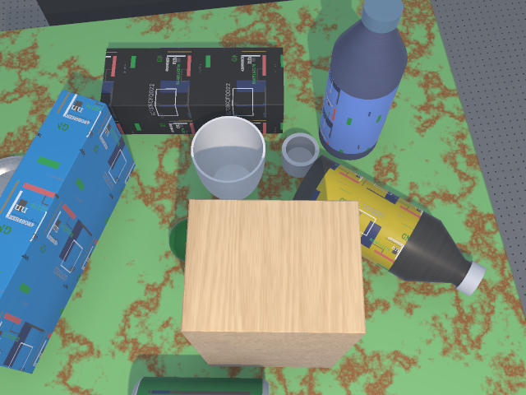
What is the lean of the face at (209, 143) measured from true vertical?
6°
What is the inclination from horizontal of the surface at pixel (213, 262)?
0°
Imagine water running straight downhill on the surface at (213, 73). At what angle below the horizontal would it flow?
0°
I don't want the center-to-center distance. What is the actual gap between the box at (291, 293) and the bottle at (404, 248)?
2.6 cm
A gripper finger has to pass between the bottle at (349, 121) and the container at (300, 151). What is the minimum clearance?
1.2 cm
